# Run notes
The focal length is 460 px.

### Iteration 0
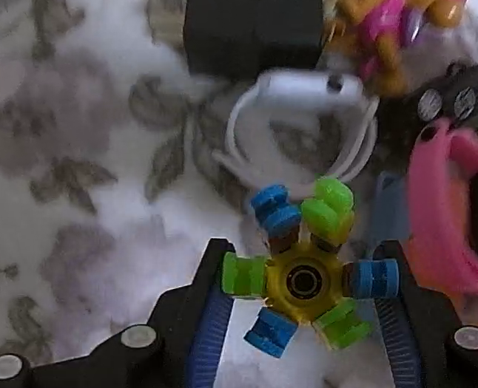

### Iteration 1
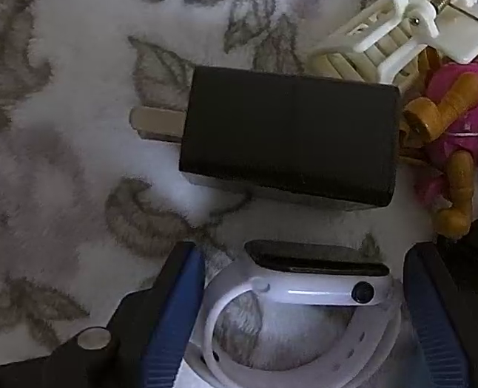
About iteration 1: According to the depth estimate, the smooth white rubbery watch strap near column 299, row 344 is 0.137 m from the camera.

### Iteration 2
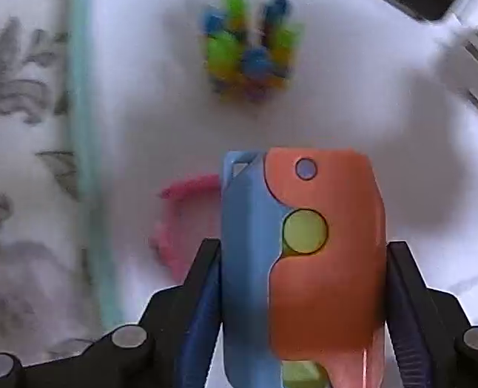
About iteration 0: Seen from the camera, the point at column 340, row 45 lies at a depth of 0.185 m.
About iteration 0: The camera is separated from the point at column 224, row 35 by 0.151 m.
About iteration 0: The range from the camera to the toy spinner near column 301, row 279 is 0.111 m.
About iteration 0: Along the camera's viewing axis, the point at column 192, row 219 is 0.177 m out.
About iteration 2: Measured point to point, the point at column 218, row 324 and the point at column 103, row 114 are 0.125 m apart.
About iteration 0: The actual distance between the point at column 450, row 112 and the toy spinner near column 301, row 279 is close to 0.099 m.
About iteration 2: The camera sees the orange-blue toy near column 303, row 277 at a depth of 0.104 m.
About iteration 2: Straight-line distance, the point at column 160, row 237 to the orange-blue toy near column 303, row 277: 0.084 m.
